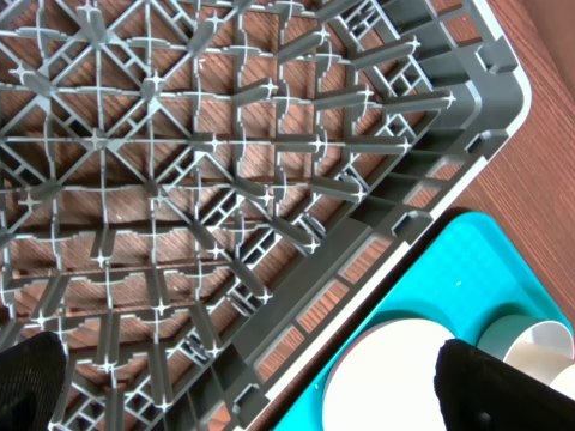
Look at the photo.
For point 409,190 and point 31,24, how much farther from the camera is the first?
My estimate is 8.9 centimetres.

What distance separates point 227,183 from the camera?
Looks like 33.8 centimetres.

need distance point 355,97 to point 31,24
I get 25.1 centimetres.

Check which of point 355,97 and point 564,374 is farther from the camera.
Point 564,374 is the farther one.

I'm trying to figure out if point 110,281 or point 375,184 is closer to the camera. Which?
Looks like point 110,281.

